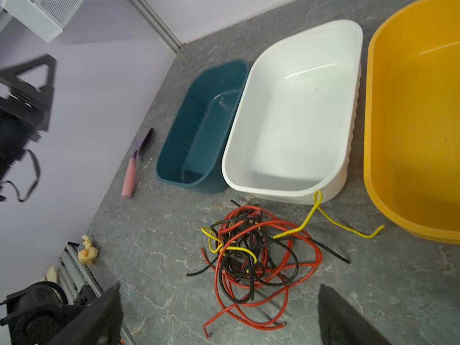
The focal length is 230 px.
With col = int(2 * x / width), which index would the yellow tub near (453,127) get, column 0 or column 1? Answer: column 1
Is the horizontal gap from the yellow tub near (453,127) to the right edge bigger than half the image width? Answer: no
